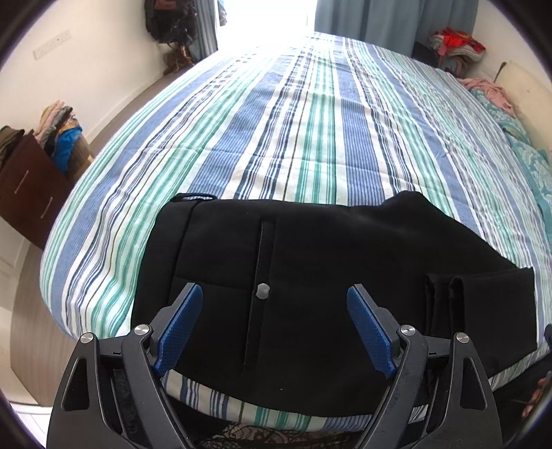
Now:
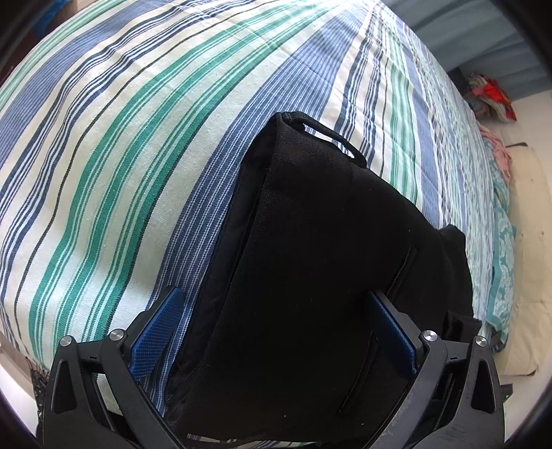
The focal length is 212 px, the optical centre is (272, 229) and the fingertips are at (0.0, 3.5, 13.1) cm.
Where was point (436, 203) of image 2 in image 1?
[376, 183]
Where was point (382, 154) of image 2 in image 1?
[286, 178]
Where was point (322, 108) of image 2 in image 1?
[230, 175]
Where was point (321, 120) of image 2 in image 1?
[229, 183]
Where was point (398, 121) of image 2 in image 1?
[313, 142]
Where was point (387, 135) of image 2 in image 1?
[297, 160]
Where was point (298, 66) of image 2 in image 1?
[216, 155]
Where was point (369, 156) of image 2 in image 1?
[272, 187]
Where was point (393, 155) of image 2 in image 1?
[301, 172]
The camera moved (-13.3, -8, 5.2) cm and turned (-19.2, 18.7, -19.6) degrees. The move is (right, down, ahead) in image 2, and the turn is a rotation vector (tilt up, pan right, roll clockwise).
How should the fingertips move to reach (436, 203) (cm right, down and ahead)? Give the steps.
Match in image 1: (376, 183)
Lens distortion: too large to triangulate
Depth ≈ 22.5 cm
Right of the camera ≈ 22.4 cm
Down from the camera ≈ -3.5 cm
From the fingertips = (right, down, depth) − fingertips = (22.4, -3.5, 22.5) − (0.0, 3.5, 13.1) = (22.4, -7.0, 9.4) cm
Between the fingers? no
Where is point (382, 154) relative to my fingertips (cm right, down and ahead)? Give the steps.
Match in image 1: (286, 178)
Lens distortion: too large to triangulate
Depth ≈ 17.7 cm
Right of the camera ≈ 10.6 cm
Down from the camera ≈ -7.2 cm
From the fingertips = (right, down, depth) − fingertips = (10.6, -7.2, 17.7) − (0.0, 3.5, 13.1) = (10.6, -10.7, 4.6) cm
Between the fingers? no
